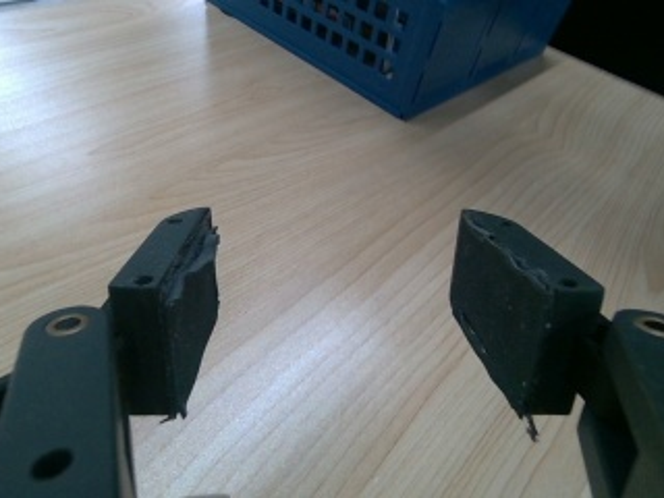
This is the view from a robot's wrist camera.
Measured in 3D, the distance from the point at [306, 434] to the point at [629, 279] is 8.5 in.
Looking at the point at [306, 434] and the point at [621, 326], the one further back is the point at [306, 434].
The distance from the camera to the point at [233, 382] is 7.4 in.
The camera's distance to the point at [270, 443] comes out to 6.9 in.
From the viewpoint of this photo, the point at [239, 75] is 14.0 in away.
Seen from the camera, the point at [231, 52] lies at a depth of 14.8 in.
